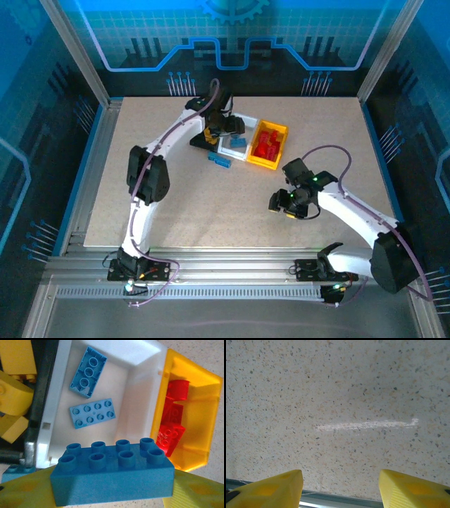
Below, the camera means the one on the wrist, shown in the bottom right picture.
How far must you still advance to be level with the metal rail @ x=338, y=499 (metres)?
0.076 metres
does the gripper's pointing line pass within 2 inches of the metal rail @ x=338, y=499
No
